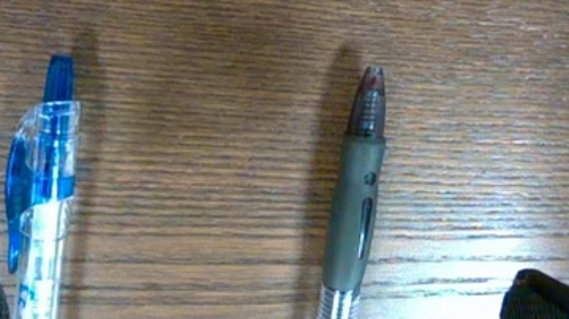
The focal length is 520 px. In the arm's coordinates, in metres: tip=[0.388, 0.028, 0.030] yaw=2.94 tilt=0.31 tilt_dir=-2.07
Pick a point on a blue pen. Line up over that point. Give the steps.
Blue pen: at (43, 153)
Spot straight below the gripper: (245, 222)
Offset right in the image: about -0.046 m
Offset up in the image: about 0.022 m
Image right, in the arm's axes = (cos(yaw), sin(yaw)) = (cos(2.94), sin(2.94)) = (-0.980, 0.200)
Image up, in the arm's axes = (-sin(yaw), cos(yaw)) = (-0.200, -0.980)
Move = offset right * image right + offset up * image up = -0.046 * (-0.980, 0.200) + 0.022 * (-0.200, -0.980) = (0.041, -0.031) m
Goal = tip + move = (0.388, 0.028) + (0.041, -0.031) = (0.429, -0.003) m
Distance to move = sqrt(0.041^2 + (-0.031)^2) = 0.051 m
Already lined up (within 0.02 m)? 0.051 >= 0.02, so no
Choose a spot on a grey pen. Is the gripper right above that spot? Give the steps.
Grey pen: at (354, 198)
Spot straight below the gripper: (245, 222)
Offset right in the image: about 0.027 m
Offset up in the image: about 0.010 m
Image right, in the arm's axes = (cos(yaw), sin(yaw)) = (cos(2.94), sin(2.94)) = (-0.980, 0.200)
Image up, in the arm's axes = (-sin(yaw), cos(yaw)) = (-0.200, -0.980)
Move = offset right * image right + offset up * image up = 0.027 * (-0.980, 0.200) + 0.010 * (-0.200, -0.980) = (-0.028, -0.004) m
Goal = tip + move = (0.388, 0.028) + (-0.028, -0.004) = (0.360, 0.024) m
Distance to move = sqrt((-0.028)^2 + (-0.004)^2) = 0.028 m
Lined up (within 0.02 m)? 0.028 >= 0.02, so no
